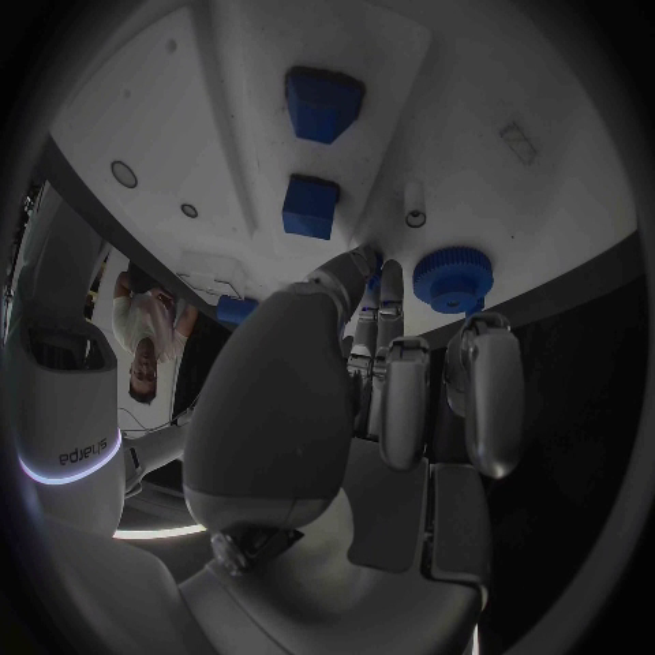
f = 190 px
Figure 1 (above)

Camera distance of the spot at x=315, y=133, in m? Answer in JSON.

{"estimate_m": 0.038}

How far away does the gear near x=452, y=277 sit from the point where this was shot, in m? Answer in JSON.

{"estimate_m": 0.104}

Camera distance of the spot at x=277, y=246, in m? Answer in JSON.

{"estimate_m": 0.119}

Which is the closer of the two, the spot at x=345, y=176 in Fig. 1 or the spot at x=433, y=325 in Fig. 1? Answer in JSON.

{"estimate": "spot at x=345, y=176 in Fig. 1"}

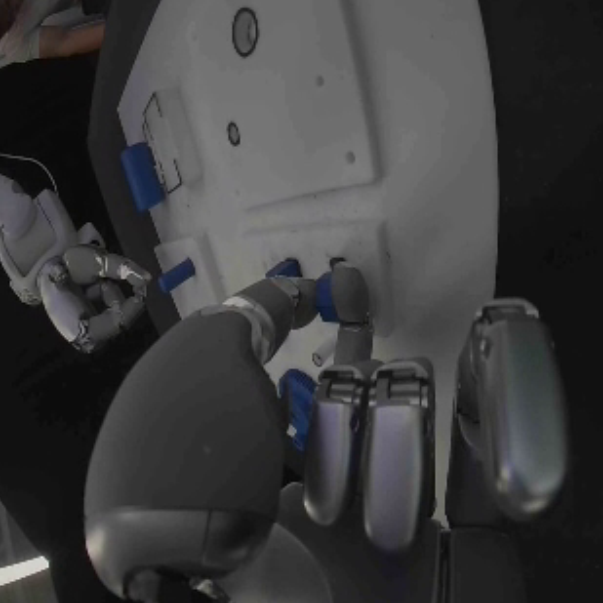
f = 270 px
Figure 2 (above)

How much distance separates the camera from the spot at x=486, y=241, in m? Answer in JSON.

{"estimate_m": 0.094}

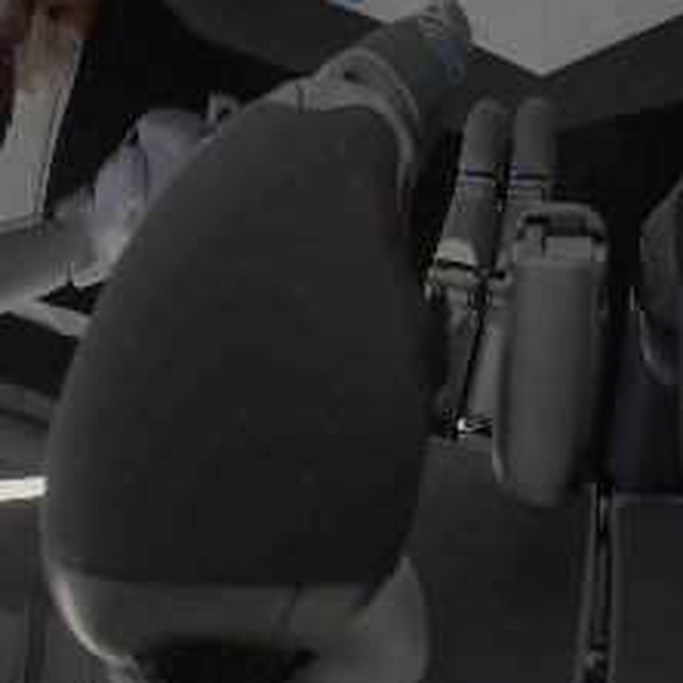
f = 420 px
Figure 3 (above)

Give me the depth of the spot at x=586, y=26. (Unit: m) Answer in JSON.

{"estimate_m": 0.222}

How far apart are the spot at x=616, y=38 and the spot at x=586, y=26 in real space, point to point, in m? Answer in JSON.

{"estimate_m": 0.024}

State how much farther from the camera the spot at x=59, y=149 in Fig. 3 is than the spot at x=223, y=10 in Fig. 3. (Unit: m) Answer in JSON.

{"estimate_m": 0.723}

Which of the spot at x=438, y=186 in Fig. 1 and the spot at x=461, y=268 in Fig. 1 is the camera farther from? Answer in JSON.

{"estimate": "spot at x=461, y=268 in Fig. 1"}

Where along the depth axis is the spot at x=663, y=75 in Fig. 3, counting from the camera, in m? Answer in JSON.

{"estimate_m": 0.239}

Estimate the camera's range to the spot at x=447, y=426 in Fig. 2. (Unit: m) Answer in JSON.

{"estimate_m": 0.142}

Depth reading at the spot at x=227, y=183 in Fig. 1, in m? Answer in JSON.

{"estimate_m": 0.074}

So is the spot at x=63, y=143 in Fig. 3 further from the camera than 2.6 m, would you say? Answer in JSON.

{"estimate": false}

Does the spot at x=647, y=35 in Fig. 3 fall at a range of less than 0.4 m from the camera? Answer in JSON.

{"estimate": true}

